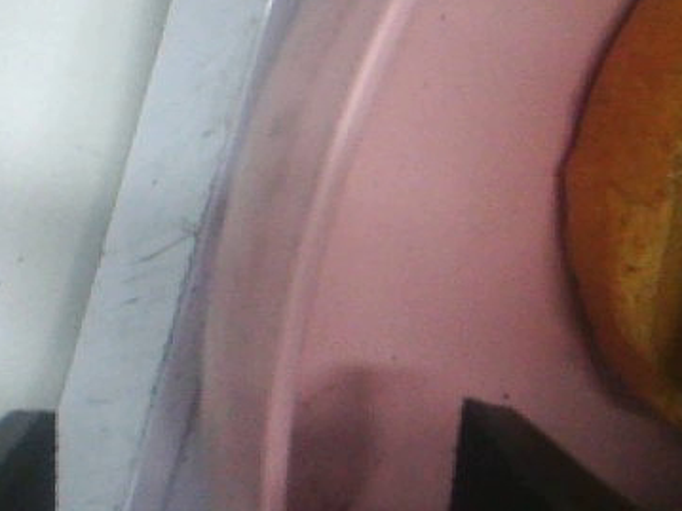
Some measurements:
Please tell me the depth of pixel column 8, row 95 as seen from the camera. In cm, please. 16.9
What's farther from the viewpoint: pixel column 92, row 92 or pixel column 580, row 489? pixel column 92, row 92
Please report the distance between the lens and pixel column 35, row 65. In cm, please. 17.1
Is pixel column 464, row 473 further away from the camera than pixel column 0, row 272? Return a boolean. False
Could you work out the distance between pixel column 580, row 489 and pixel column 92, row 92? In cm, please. 12.2
